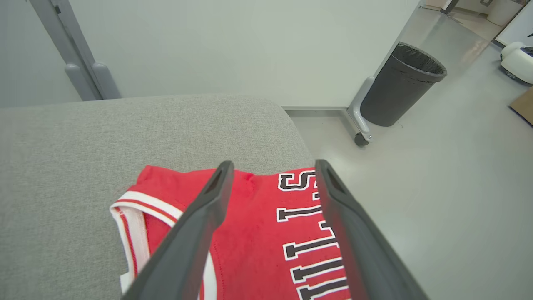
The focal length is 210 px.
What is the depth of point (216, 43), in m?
0.62
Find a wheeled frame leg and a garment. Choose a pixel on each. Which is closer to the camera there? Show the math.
Wheeled frame leg: at (363, 136), depth ≈ 93.3 cm
Garment: at (275, 261), depth ≈ 17.8 cm
Comparison: 17.8 < 93.3
Answer: garment
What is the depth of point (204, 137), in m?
0.33
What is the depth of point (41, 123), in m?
0.29
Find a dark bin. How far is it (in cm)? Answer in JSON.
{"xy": [411, 71], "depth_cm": 79.1}
